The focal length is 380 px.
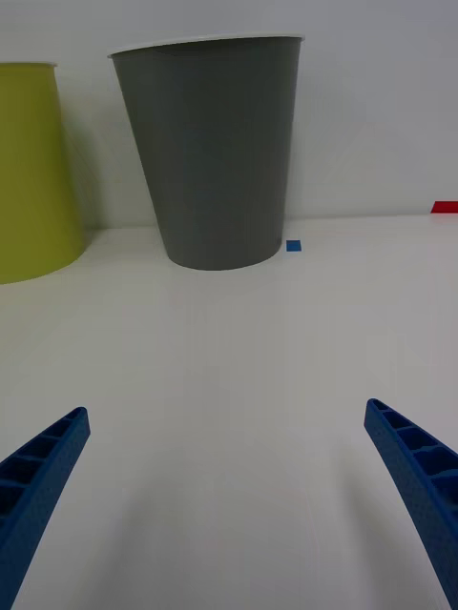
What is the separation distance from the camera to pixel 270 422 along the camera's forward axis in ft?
0.81

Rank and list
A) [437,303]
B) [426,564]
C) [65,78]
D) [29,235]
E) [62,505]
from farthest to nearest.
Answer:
[65,78] → [29,235] → [437,303] → [62,505] → [426,564]

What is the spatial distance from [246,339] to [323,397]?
90mm

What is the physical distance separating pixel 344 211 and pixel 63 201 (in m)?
0.40

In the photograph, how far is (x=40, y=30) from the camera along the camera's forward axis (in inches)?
18.12

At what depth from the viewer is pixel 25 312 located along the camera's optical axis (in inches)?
15.55

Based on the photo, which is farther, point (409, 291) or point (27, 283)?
point (27, 283)

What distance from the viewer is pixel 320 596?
0.16 m

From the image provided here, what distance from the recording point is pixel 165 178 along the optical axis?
1.303 feet

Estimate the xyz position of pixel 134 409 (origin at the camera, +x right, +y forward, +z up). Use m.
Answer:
(-0.067, 0.266, -0.074)

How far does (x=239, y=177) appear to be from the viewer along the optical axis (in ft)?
1.26

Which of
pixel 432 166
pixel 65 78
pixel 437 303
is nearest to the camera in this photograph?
pixel 437 303

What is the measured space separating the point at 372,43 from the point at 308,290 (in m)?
0.33

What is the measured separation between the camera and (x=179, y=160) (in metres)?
0.37

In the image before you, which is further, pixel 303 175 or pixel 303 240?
pixel 303 175

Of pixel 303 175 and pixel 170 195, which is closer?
pixel 170 195

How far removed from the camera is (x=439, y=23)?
0.44 m

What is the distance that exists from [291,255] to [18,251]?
32.8cm

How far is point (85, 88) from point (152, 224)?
20.4 cm

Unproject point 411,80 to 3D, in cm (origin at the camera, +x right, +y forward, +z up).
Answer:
(23.5, 47.4, 28.9)

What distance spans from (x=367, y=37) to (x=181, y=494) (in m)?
0.53

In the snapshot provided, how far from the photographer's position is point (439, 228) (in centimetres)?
51.6

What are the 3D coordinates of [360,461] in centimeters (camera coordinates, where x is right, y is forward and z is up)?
(7.8, 21.8, -9.2)
